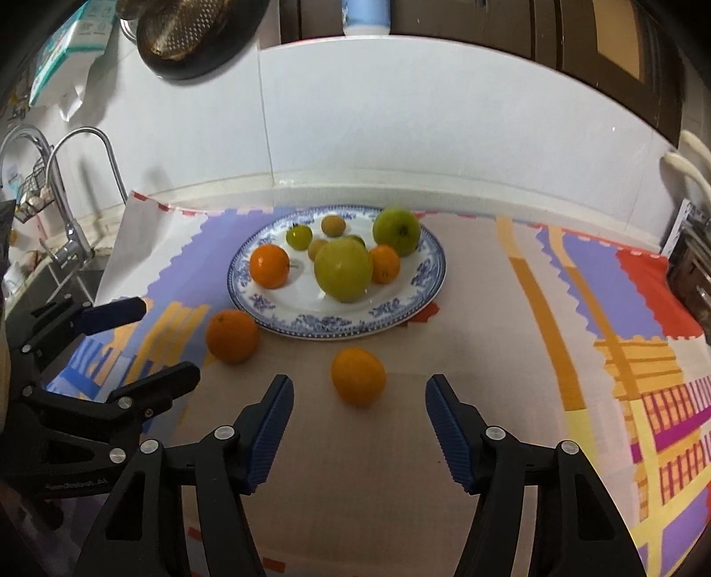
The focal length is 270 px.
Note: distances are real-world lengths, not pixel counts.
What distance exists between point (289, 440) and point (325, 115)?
0.343 metres

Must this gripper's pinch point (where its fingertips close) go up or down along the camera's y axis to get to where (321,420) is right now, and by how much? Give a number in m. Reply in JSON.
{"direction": "down", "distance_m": 0.036}

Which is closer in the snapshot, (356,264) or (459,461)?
(459,461)

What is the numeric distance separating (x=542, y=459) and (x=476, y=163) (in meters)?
0.341

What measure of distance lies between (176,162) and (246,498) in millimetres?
464

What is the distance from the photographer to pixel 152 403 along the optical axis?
0.094 meters

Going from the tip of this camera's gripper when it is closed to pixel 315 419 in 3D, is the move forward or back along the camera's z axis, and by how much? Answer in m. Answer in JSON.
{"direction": "forward", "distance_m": 0.032}

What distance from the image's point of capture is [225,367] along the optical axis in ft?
0.617

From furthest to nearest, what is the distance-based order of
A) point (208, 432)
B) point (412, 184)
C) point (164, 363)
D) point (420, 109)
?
point (412, 184) > point (420, 109) > point (164, 363) > point (208, 432)

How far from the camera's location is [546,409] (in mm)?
154

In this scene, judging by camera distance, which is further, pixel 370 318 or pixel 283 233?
pixel 283 233

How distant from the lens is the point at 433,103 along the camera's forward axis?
0.820 ft

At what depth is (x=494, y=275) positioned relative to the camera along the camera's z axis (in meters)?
0.261

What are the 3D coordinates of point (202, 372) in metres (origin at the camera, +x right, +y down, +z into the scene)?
(-0.123, 0.053, 0.184)

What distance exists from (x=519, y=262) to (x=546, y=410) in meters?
0.184

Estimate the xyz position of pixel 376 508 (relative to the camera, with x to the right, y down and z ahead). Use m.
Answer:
(0.009, 0.112, 0.120)

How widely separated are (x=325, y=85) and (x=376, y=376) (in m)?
0.323

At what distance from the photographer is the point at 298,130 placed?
0.293 m

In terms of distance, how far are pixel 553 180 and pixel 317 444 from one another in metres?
0.414

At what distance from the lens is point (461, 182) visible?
1.037 ft

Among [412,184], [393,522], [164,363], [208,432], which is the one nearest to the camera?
[393,522]

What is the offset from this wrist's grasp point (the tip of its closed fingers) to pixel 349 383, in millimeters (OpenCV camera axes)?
(-7, 9, 26)

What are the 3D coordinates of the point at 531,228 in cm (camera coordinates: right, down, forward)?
(24.0, -10.7, 31.7)

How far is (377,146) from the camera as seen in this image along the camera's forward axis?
301mm

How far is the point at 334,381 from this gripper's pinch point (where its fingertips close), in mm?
38

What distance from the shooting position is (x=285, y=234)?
31.0cm

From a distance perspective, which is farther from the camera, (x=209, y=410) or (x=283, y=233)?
(x=283, y=233)
